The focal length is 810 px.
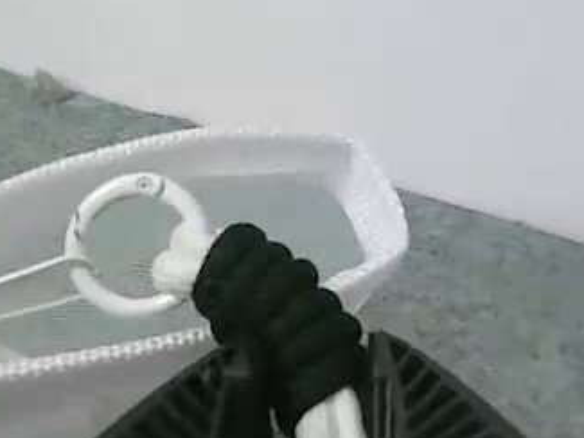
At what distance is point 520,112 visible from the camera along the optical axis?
1.503ft

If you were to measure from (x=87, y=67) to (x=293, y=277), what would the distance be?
0.486 meters

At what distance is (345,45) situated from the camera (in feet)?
1.584

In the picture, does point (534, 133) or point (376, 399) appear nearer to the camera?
point (376, 399)

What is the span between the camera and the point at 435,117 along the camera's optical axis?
1.586ft

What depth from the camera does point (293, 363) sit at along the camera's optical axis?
123mm

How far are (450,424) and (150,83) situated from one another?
1.584 feet

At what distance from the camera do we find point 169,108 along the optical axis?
0.565 metres

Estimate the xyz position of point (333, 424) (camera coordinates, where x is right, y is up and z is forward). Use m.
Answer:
(0.006, -0.030, 0.121)

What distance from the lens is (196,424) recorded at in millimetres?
109

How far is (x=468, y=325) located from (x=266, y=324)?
307 mm

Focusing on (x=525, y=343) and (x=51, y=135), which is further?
(x=51, y=135)

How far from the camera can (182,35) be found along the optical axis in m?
0.529

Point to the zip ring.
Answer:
(132, 243)

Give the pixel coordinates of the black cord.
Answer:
(274,298)

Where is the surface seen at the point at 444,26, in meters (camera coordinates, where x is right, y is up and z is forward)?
(0.086, 0.109, 0.448)

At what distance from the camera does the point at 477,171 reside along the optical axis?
48.9cm

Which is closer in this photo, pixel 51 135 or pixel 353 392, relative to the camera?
pixel 353 392

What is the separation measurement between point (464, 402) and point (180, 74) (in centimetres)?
46.2
